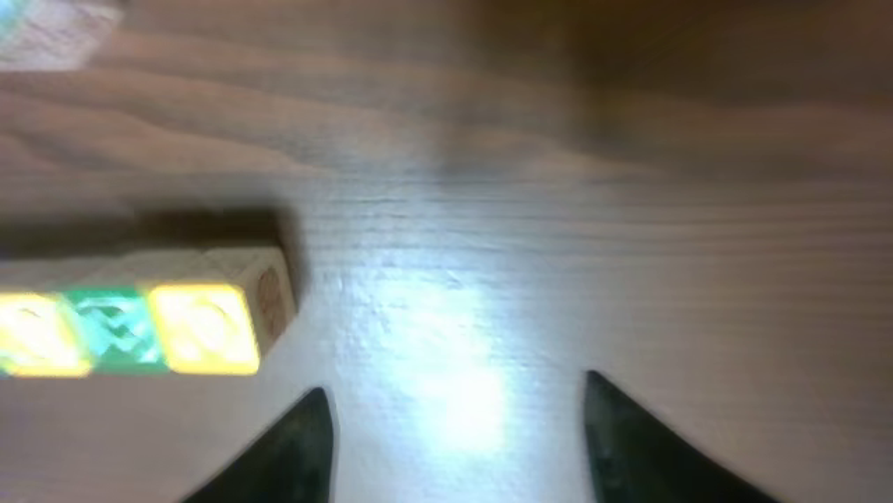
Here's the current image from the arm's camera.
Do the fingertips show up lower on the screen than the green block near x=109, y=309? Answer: yes
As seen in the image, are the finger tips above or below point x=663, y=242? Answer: below
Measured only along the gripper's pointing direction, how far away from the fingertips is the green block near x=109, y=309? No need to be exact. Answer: 2 inches
